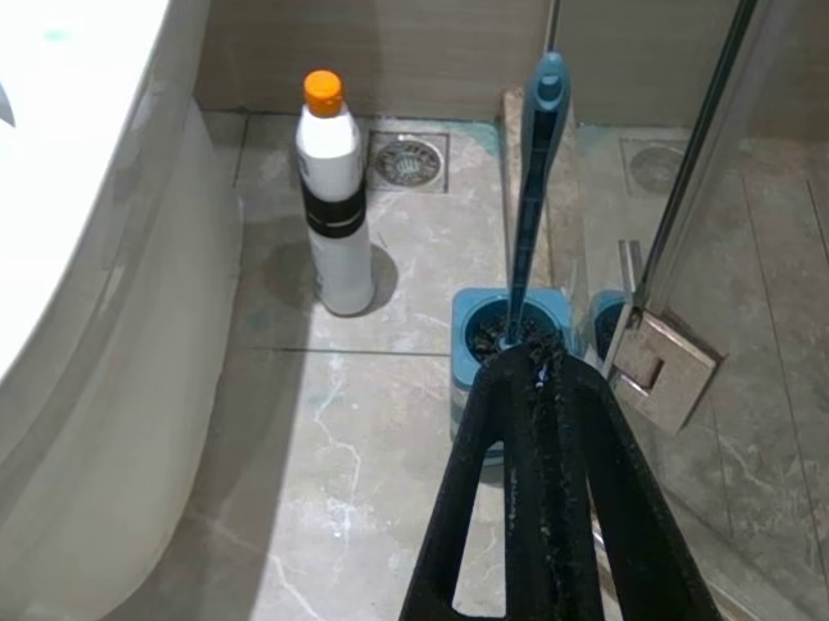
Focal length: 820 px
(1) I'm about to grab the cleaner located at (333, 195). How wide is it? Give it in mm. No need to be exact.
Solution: 57 millimetres
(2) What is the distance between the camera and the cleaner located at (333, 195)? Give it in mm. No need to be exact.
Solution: 733 millimetres
